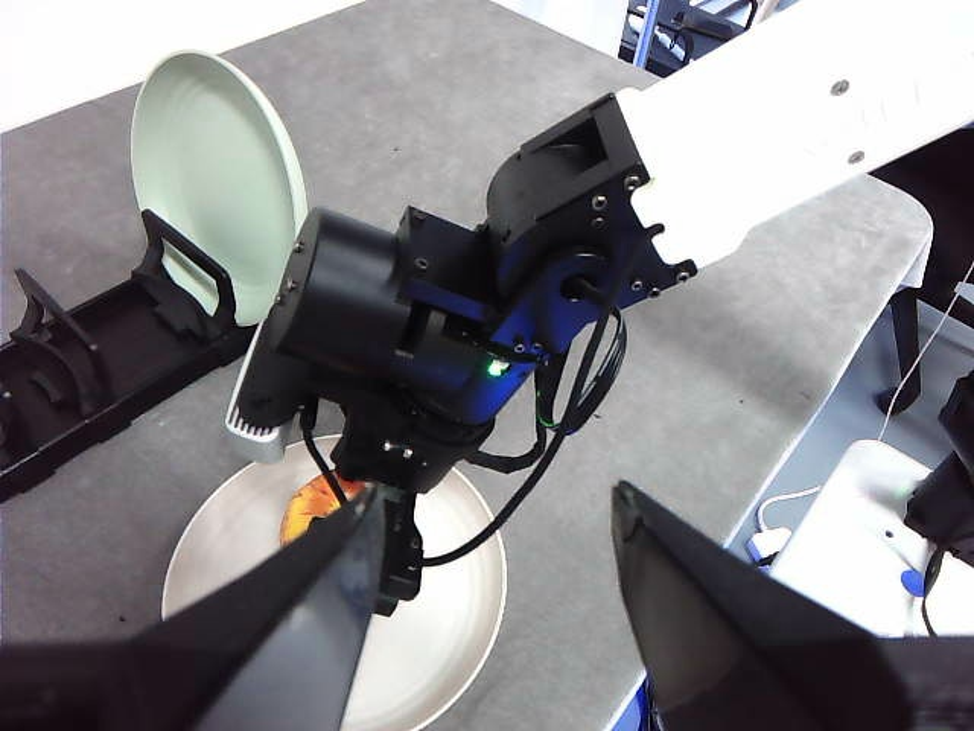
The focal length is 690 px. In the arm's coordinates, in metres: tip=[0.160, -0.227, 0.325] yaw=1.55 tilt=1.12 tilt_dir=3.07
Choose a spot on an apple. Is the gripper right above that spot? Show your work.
Apple: pixel (314, 503)
Spot straight below the gripper: below the image
Error right in the image: about -0.089 m
Error up in the image: about 0.167 m
Image right, in the arm's axes = (cos(yaw), sin(yaw)) = (cos(1.55), sin(1.55)) = (0.021, 1.000)
Image up, in the arm's axes = (-sin(yaw), cos(yaw)) = (-1.000, 0.021)
Move = error right * image right + error up * image up = -0.089 * (0.021, 1.000) + 0.167 * (-1.000, 0.021) = (-0.169, -0.085) m
Goal = tip + move = (0.160, -0.227) + (-0.169, -0.085) = (-0.009, -0.312) m
Length of the move = sqrt((-0.169)^2 + (-0.085)^2) = 0.189 m
Lined up (within 0.02 m)? 0.189 >= 0.02, so no
